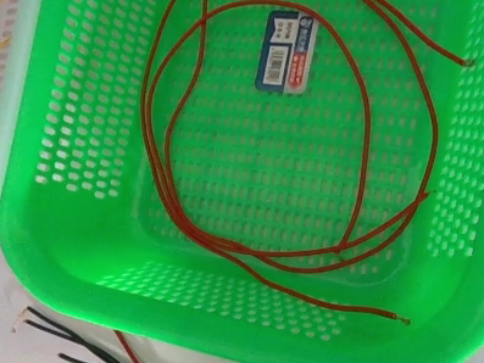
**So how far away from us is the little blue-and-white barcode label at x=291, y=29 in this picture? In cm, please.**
31.5 centimeters

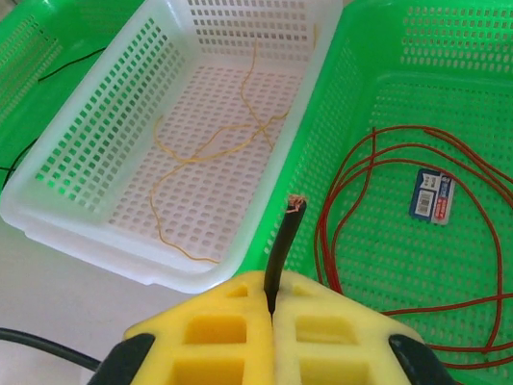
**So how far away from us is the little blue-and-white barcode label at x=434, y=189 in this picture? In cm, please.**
36.6 centimeters

